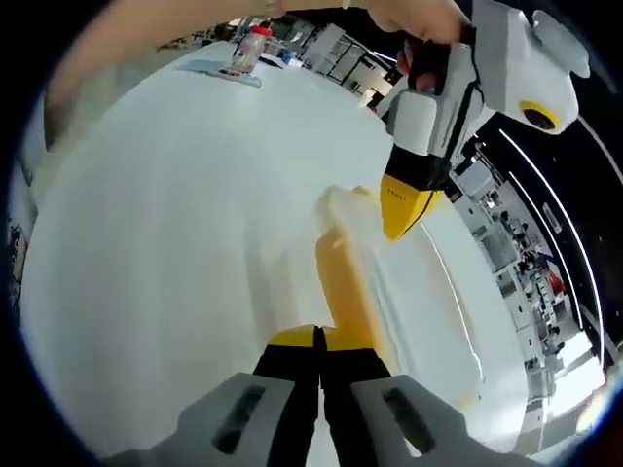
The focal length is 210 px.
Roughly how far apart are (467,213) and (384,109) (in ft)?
6.841

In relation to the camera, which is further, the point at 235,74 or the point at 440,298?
the point at 235,74

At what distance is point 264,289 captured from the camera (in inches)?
6.08

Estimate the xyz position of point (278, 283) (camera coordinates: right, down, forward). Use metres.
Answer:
(-0.035, 0.039, 0.164)

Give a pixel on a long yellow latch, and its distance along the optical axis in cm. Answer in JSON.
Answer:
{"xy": [347, 283], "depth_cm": 10.9}

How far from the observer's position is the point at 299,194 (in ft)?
0.810

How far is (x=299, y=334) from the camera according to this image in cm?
9.4

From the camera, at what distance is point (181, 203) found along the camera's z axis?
0.152 m

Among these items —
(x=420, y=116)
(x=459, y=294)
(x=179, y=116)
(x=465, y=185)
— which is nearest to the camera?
(x=420, y=116)

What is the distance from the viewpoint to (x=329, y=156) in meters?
0.360

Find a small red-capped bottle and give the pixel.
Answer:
(247,49)

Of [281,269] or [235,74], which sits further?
[235,74]

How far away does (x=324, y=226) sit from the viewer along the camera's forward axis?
237 mm

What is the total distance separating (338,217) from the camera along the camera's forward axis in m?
0.262

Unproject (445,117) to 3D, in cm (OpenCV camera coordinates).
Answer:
(5.8, -5.6, 7.1)

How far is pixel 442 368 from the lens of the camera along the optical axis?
0.197 m

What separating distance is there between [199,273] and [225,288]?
2.3cm

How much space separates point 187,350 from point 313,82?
3.931ft

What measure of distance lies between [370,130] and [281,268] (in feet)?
2.405
